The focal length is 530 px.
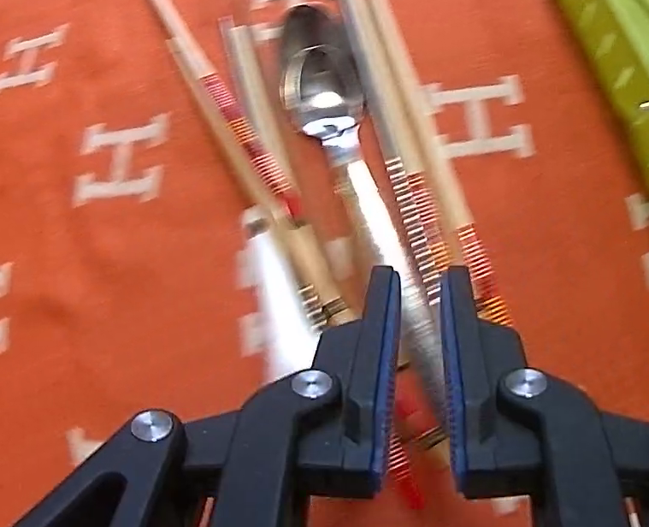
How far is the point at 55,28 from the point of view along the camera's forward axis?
0.28 m

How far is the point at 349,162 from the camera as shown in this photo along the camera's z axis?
0.749 feet

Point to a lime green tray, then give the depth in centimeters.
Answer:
(616, 79), 21.2 centimeters

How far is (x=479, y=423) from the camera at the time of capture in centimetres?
8.0

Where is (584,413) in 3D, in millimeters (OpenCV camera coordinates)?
(38, 25, 73)

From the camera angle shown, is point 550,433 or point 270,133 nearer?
point 550,433

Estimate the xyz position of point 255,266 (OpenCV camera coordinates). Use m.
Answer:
(-0.030, 0.002, 0.226)

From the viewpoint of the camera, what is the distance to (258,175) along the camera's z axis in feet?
0.75

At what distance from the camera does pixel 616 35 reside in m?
0.20

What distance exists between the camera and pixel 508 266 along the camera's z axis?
21.3 cm

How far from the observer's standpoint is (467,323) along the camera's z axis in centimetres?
9.9

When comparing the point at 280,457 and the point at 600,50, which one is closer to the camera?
the point at 280,457

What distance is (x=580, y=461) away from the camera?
0.07 meters

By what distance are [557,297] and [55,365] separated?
22.8 cm

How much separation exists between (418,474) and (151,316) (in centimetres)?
12.8

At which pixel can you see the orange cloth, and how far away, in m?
(93, 156), 0.251 m

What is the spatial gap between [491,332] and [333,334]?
30mm

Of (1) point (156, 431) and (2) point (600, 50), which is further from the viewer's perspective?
(2) point (600, 50)

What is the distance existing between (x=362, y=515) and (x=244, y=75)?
20.5 centimetres
